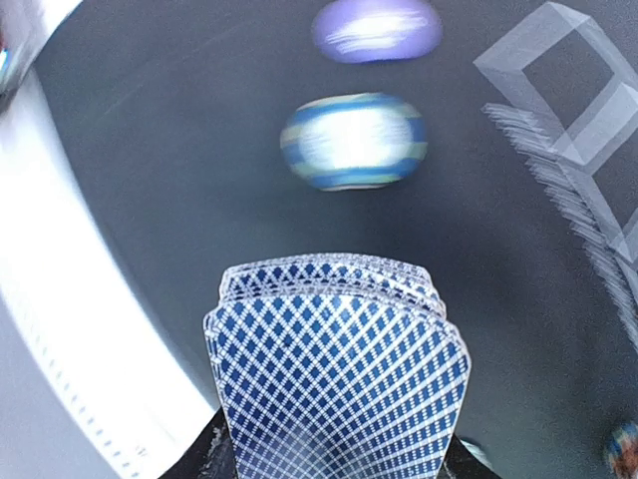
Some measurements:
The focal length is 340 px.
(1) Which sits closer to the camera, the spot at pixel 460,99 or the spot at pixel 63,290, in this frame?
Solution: Looks like the spot at pixel 460,99.
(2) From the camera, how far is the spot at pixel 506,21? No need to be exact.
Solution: Roughly 16 cm.
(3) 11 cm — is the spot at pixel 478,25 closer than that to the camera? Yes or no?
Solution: No.
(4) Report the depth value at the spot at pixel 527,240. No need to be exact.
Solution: Roughly 17 cm.
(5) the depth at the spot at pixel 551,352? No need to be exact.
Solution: It's 17 cm away.
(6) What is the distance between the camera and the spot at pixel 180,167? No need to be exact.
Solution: I'd say 18 cm.
